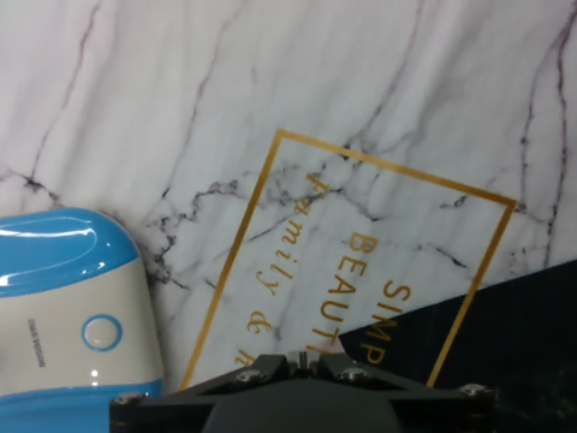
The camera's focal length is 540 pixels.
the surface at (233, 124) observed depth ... 38.1cm.
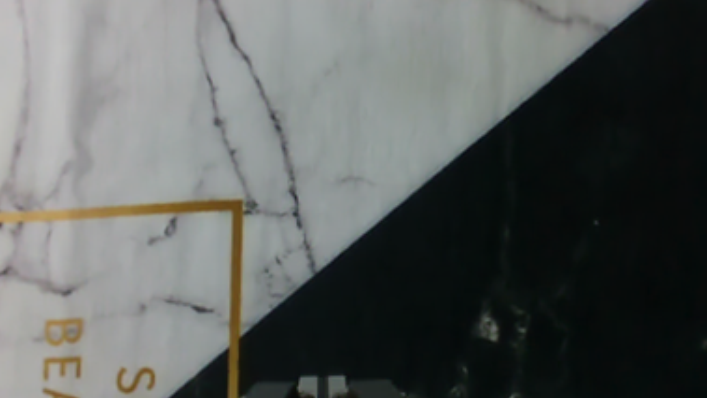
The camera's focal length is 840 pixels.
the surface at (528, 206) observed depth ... 42.5cm.
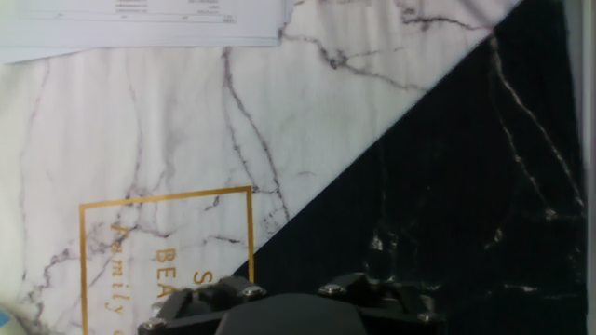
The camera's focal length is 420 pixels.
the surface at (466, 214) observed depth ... 42.2cm.
